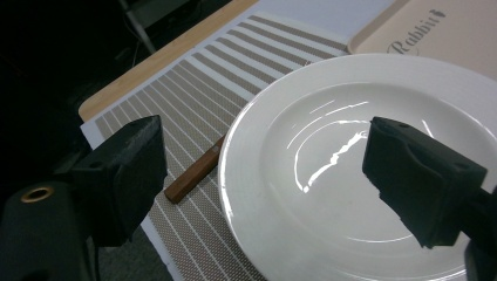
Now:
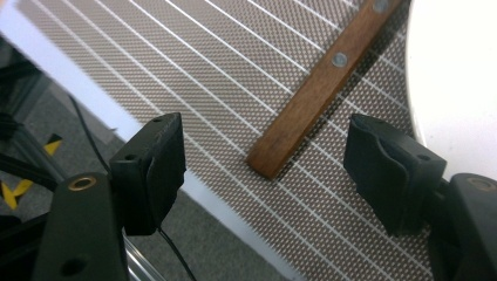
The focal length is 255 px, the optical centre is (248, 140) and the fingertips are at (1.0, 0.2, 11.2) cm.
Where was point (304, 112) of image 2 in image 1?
[194, 170]
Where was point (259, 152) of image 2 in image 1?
[170, 186]
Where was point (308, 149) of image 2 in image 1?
[198, 192]
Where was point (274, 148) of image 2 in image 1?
[178, 185]
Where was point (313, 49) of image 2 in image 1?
[209, 143]
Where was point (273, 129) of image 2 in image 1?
[181, 176]
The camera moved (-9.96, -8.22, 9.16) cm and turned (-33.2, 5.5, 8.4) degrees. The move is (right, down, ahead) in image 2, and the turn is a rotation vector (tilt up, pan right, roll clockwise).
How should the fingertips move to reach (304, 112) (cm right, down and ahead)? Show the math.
Same point in image 1: (194, 170)
Lens distortion: small
With the camera's turn undone = (194, 170) rotated by (33.2, -5.5, -8.4) degrees = (154, 23)
Disparity in x = 154 - 304 = -150 px
Pixels from centre = 154 - 248 = -94 px
Depth = (focal length · move right - pixels from centre · move ahead) / disparity = (255 · (-9.96) - (-94) · 9.16) / (-150) = (-2539.8 - (-861.04)) / (-150) = -1678.76 / (-150) = 11.2 cm
Right of the camera = (x - centre x) · depth / focal length = (304 - 248) · 11.2 / 255 = 2.5 cm
Down from the camera = (y - centre y) · depth / focal length = (112 - 140) · 11.2 / 255 = -1.2 cm
Offset = (right, down, depth) - fingertips = (2.5, -1.2, 11.2) - (1.0, 0.2, 11.2) = (1.5, -1.4, 0.0) cm
If I closed now, would that point be between the fingertips? maybe
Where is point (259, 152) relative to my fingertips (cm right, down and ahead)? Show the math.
Same point in image 1: (170, 186)
Lens distortion: small
With the camera's turn undone = (170, 186) rotated by (33.2, -5.5, -8.4) degrees = (133, 46)
Disparity in x = 133 - 259 = -126 px
Pixels from centre = 133 - 248 = -115 px
Depth = (focal length · move right - pixels from centre · move ahead) / disparity = (255 · (-9.96) - (-115) · 9.16) / (-126) = (-2539.8 - (-1053.4)) / (-126) = -1486.4 / (-126) = 11.8 cm
Right of the camera = (x - centre x) · depth / focal length = (259 - 248) · 11.8 / 255 = 0.5 cm
Down from the camera = (y - centre y) · depth / focal length = (152 - 140) · 11.8 / 255 = 0.6 cm
Offset = (right, down, depth) - fingertips = (0.5, 0.6, 11.8) - (1.0, 0.2, 11.2) = (-0.5, 0.4, 0.6) cm
If I closed now, would that point be between the fingertips? maybe
